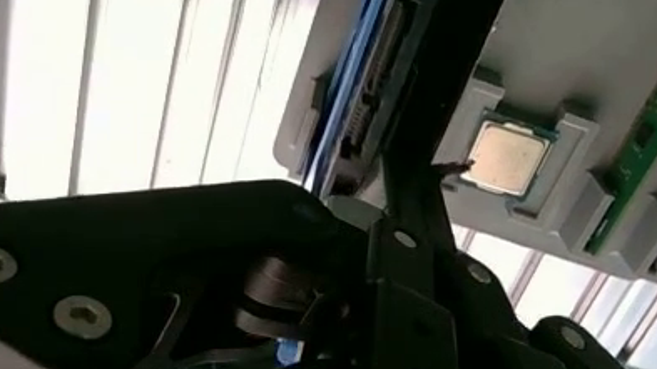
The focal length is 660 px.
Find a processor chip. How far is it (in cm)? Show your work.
Location: (509, 154)
Edge pixels: (474, 146), (538, 171)
Apparent size = √((538 - 474)² + (171 - 146)²) = 69 px
Physical size ≈ 3.2 cm
Depth = focal length × physical size / apparent size = 660 × 3.2 / 69 = 30.6 cm
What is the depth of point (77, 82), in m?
0.308
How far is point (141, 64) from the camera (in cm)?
30.4
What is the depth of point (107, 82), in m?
0.308
